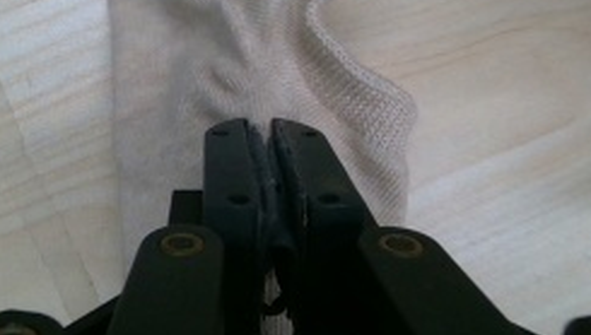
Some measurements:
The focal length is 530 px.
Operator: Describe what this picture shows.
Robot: A robot gripper with its two fingers close together is positioned over a knitted item lying on a surface with a wood grain pattern.
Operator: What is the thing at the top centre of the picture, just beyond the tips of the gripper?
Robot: It is a piece of knitted fabric that looks like a sock.
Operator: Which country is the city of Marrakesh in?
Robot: Marrakesh is in Morocco.
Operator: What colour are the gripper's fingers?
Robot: The gripper's fingers are black.
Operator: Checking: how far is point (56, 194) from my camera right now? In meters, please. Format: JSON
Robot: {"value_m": 0.134}
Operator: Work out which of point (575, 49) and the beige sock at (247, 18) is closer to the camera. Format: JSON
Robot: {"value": "beige sock at (247, 18)"}
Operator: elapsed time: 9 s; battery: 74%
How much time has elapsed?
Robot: 9 seconds
